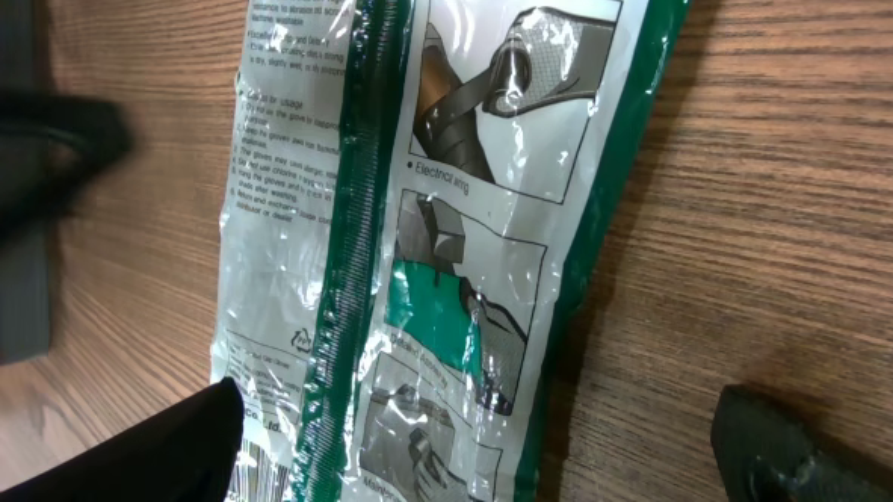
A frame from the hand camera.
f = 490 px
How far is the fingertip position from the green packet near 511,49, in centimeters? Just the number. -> 7.2
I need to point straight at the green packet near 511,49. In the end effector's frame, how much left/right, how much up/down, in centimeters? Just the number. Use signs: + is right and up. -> 0.7, 6.3
